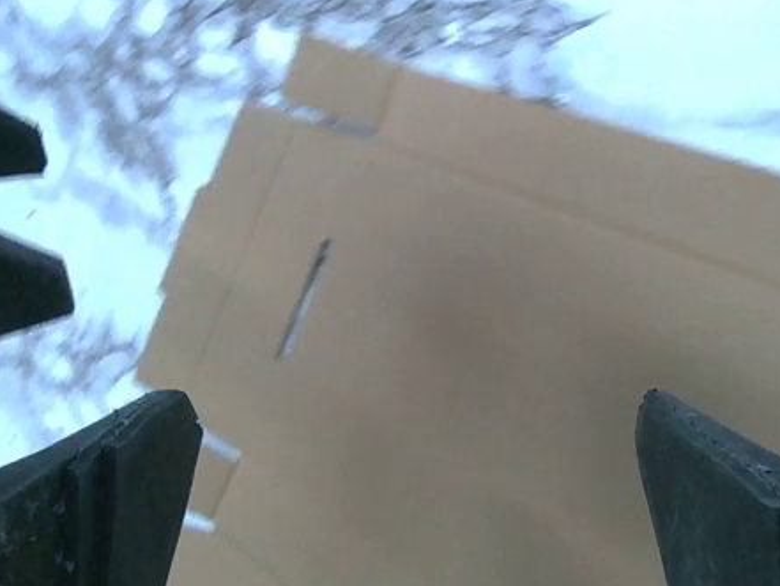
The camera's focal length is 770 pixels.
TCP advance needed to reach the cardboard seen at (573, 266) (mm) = 88
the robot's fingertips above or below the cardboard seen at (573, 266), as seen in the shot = below
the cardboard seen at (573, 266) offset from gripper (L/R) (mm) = right 48
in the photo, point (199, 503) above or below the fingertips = below
